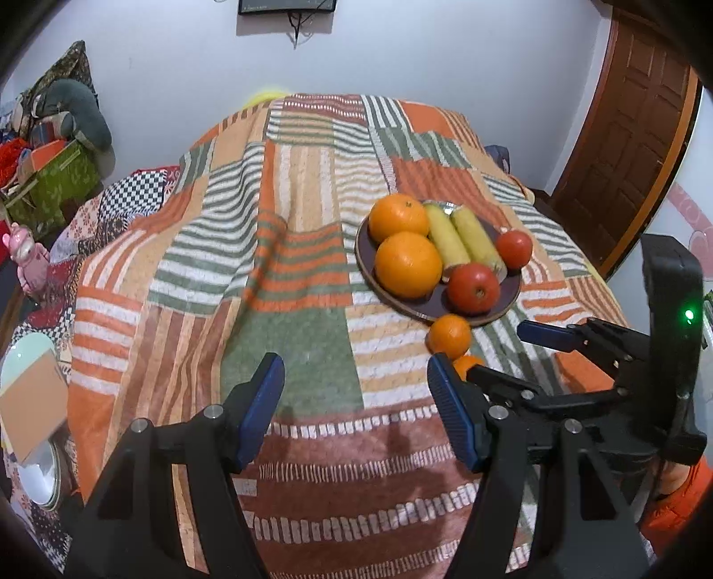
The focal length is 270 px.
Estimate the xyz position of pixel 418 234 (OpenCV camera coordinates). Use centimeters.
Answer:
(5.7, -5.0, 25.2)

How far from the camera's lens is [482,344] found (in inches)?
8.95

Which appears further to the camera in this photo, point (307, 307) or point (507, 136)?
point (507, 136)

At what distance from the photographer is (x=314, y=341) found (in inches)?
8.82

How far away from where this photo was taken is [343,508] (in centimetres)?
12.9

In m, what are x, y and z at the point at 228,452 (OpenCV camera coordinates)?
(-0.036, 0.046, 0.060)

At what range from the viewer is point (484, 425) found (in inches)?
2.71

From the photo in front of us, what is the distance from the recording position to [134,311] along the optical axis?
0.192m

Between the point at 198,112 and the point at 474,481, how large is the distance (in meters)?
1.462

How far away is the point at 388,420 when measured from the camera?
0.180 m

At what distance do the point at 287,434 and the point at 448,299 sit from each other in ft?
0.620

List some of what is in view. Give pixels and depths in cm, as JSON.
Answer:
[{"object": "striped patchwork bedspread", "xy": [285, 276], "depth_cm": 27.2}, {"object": "small mandarin", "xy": [450, 336], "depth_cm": 20.1}, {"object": "brown plate", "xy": [508, 303], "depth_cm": 25.0}]

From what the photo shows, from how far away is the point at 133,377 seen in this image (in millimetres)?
162

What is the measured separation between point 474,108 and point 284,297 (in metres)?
1.596

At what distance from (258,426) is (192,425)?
2.3 cm

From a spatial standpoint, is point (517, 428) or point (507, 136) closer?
point (517, 428)

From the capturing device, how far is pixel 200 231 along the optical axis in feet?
0.939
